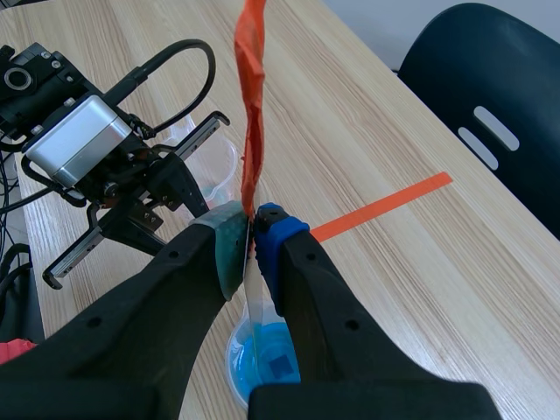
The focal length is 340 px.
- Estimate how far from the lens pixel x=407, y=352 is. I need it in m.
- 0.366 metres
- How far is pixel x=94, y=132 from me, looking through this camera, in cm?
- 22.6 centimetres
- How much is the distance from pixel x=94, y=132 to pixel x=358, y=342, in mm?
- 230 millimetres
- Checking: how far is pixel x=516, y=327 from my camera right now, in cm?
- 38.5 centimetres
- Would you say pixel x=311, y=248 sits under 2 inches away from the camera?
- no
